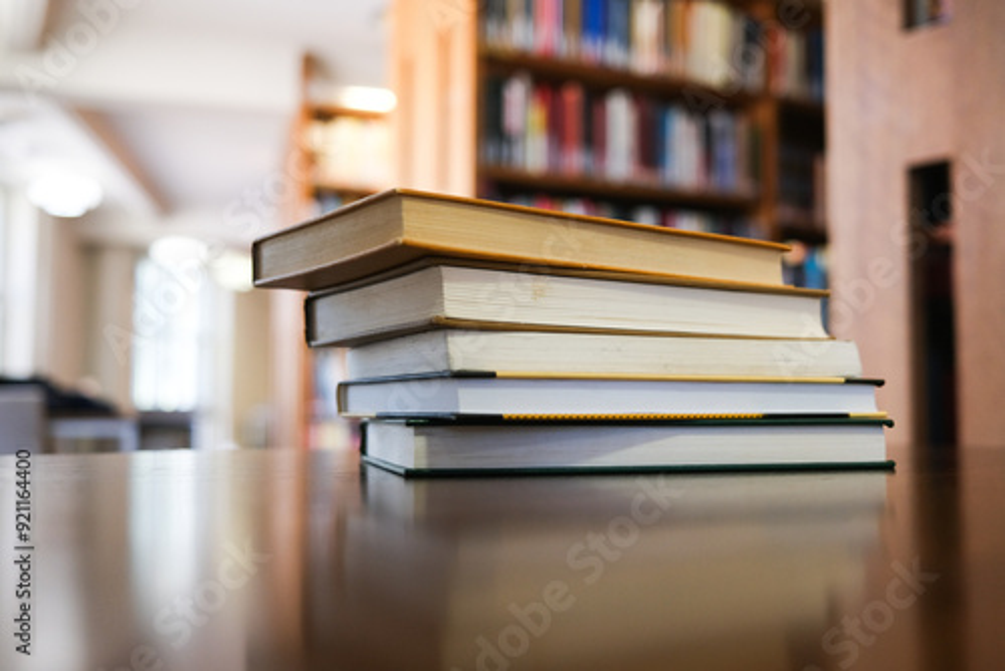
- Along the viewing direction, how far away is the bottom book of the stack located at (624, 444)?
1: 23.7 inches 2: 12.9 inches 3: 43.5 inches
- 1
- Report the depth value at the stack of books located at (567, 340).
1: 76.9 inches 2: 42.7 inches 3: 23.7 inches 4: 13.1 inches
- 3
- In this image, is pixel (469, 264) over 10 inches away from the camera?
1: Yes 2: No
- 1
